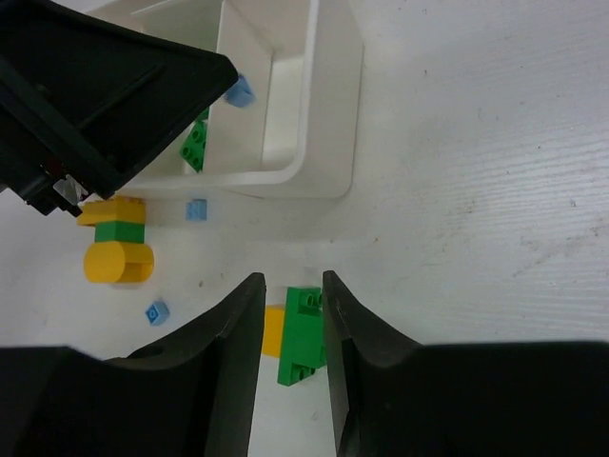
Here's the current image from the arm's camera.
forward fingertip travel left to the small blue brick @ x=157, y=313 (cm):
7.9
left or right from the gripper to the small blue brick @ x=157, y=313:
left
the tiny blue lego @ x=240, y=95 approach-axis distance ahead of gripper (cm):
11.3
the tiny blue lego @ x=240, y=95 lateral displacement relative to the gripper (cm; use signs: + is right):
-3.1
